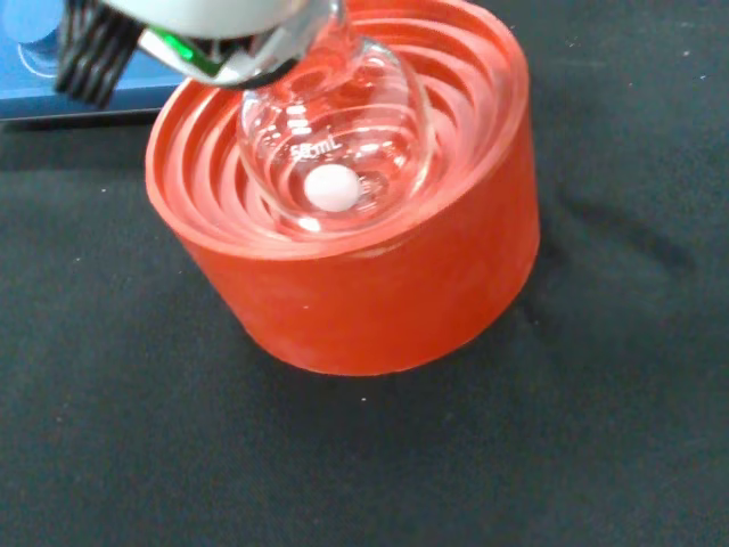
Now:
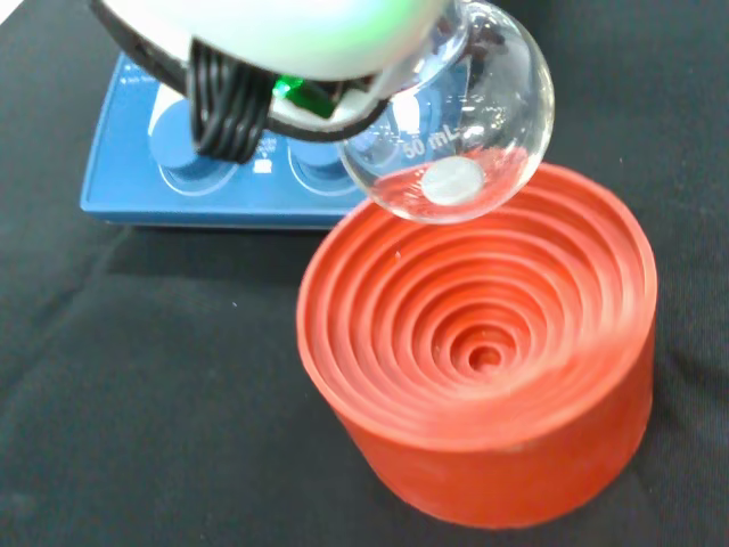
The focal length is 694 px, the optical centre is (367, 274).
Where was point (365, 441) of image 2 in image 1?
[222, 278]
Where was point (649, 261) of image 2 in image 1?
[521, 65]
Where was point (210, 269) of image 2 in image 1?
[79, 161]
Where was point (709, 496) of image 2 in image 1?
[596, 322]
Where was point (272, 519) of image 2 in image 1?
[137, 393]
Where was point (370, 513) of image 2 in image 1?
[244, 376]
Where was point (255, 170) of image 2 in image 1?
hidden
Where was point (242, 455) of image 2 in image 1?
[106, 335]
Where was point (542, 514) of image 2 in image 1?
[423, 352]
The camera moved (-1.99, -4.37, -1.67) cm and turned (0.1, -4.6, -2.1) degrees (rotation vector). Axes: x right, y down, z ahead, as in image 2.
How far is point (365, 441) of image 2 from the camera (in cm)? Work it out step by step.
In image 1: (222, 278)
Lens distortion: small
Without the rotation = (222, 278) rotated by (-0.1, 4.6, 2.1) degrees = (279, 275)
Parallax in y = 275 - 441 = -166 px
Pixels from centre = 275 - 274 = 1 px
Depth = (focal length × move down - pixels from centre × move ahead) / parallax = (694 × (-4.37) - 1 × (-1.67)) / (-166) = (-3032.78 - (-1.67)) / (-166) = -3031.11 / (-166) = 18.3 cm
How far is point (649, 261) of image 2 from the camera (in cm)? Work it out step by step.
In image 1: (521, 65)
Lens distortion: small
Without the rotation = (521, 65) rotated by (-0.1, 4.6, 2.1) degrees = (588, 69)
Parallax in y = 69 - 261 = -192 px
Pixels from centre = 69 - 274 = -205 px
Depth = (focal length × move down - pixels from centre × move ahead) / parallax = (694 × (-4.37) - (-205) × (-1.67)) / (-192) = (-3032.78 - 342.35) / (-192) = -3375.13 / (-192) = 17.6 cm
